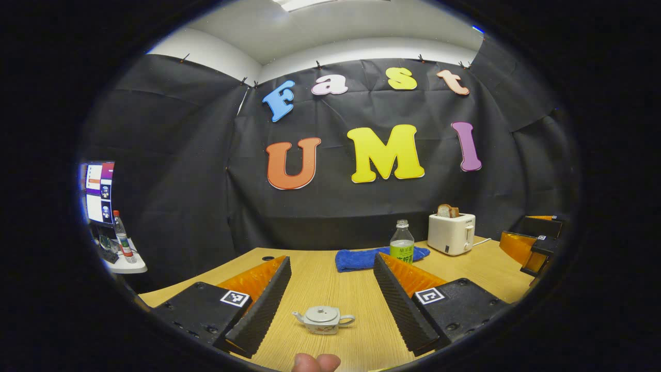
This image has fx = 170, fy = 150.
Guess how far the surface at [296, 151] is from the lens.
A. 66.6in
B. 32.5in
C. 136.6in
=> B. 32.5in
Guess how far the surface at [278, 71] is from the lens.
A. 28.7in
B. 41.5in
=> B. 41.5in
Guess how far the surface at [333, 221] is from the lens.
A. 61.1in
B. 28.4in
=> B. 28.4in
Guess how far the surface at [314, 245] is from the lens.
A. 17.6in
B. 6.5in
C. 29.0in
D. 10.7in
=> C. 29.0in
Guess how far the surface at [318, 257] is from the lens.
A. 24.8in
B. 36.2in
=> A. 24.8in
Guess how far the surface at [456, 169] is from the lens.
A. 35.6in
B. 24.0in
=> B. 24.0in
